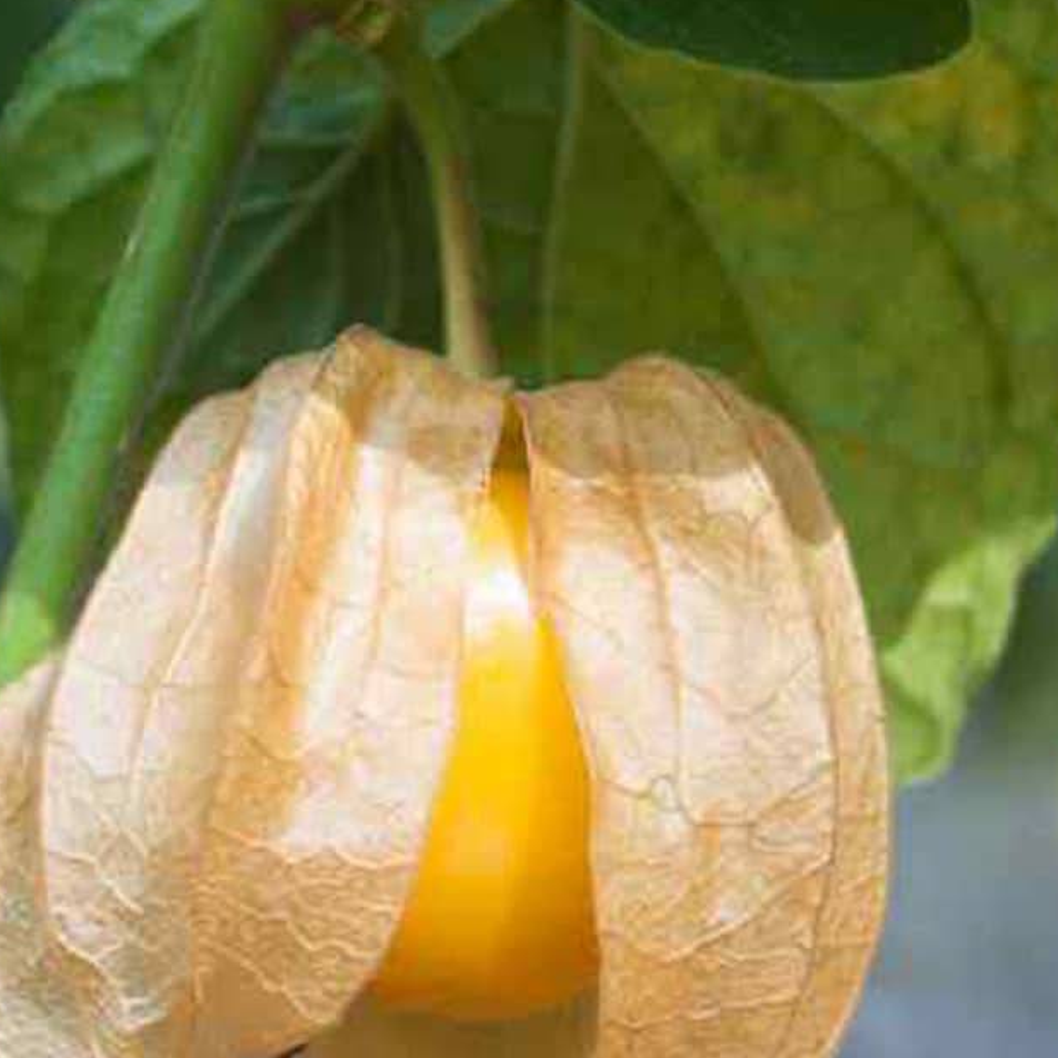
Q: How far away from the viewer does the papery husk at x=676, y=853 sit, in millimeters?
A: ~271 millimeters
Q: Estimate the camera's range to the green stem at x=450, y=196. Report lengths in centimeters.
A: ~29 centimeters
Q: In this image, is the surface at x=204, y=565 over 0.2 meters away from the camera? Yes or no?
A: Yes
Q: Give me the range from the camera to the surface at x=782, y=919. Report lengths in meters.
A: ~0.27 meters
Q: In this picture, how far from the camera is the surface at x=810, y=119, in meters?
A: ~0.31 meters
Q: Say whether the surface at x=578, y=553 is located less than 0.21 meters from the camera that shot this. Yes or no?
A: No
